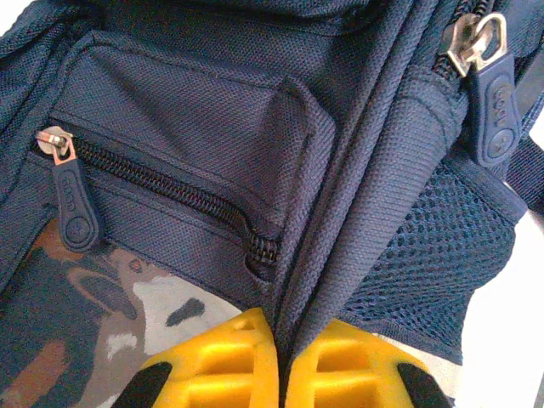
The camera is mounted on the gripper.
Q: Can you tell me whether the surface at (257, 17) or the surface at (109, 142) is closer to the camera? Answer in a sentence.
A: It looks like the surface at (257, 17) is nearer.
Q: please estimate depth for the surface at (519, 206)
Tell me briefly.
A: 12 centimeters or so.
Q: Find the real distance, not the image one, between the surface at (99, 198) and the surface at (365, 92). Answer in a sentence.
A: It comes to 9 centimeters.
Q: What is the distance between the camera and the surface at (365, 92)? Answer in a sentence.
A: I'd estimate 7 centimeters.
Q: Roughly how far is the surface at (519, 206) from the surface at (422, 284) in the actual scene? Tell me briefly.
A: approx 5 centimeters
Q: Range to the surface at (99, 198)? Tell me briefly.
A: Depth: 11 centimeters.
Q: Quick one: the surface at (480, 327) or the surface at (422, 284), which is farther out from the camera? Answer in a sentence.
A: It would be the surface at (480, 327).
